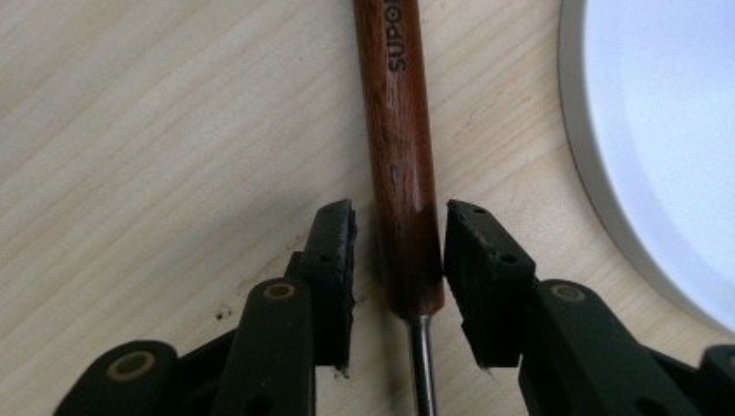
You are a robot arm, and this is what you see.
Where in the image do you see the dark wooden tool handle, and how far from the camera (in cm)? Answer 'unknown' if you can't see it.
399,163, 9 centimetres
